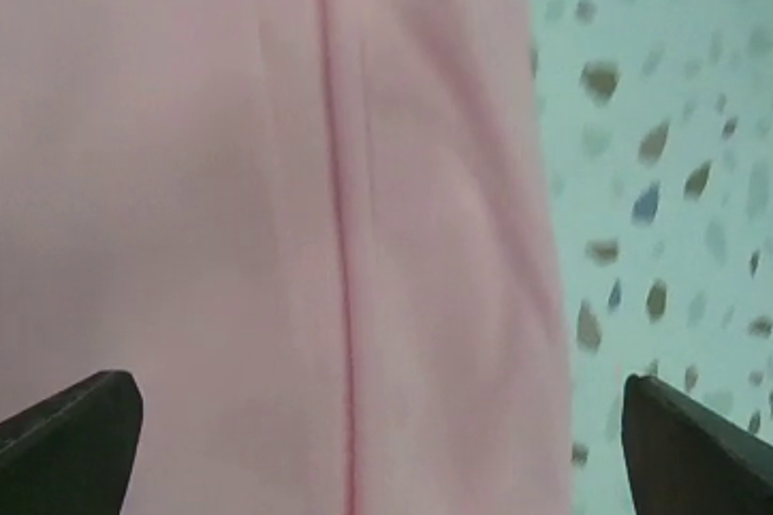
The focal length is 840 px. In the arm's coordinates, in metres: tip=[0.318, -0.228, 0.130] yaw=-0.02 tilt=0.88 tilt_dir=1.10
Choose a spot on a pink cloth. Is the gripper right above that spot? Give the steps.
Pink cloth: pixel (165, 26)
Spot straight below the gripper: (200, 304)
Error right in the picture ≈ -0.010 m
Error up in the picture ≈ 0.085 m
Picture right, in the arm's axes = (cos(yaw), sin(yaw)) = (cos(-0.02), sin(-0.02)) = (1.000, -0.020)
Picture up, in the arm's axes = (-sin(yaw), cos(yaw)) = (0.020, 1.000)
Move = error right × picture right + error up × picture up = -0.010 × (1.000, -0.020) + 0.085 × (0.020, 1.000) = (-0.008, 0.085) m
New position = tip + move = (0.318, -0.228) + (-0.008, 0.085) = (0.310, -0.143) m
Length of the move = √((-0.008)² + 0.085²) = 0.085 m
Lined up (within 0.02 m)? 0.085 ≥ 0.02, so no
